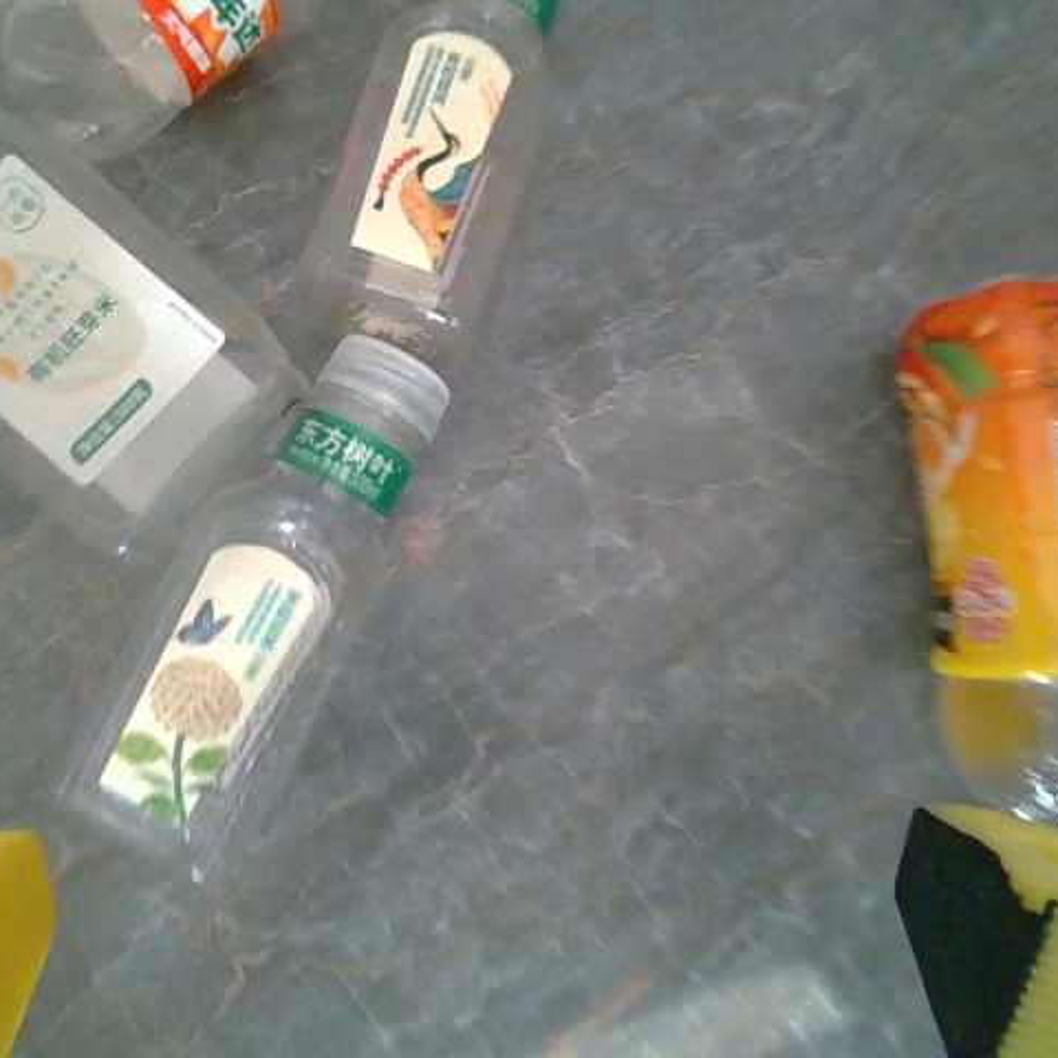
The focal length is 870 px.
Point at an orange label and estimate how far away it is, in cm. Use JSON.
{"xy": [1008, 369], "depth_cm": 26.6}
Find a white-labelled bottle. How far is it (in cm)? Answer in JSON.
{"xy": [82, 351], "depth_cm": 25.0}
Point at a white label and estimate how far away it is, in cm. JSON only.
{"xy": [18, 296], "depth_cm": 25.1}
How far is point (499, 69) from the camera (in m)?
0.264
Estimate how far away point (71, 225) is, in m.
0.253
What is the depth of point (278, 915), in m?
0.285
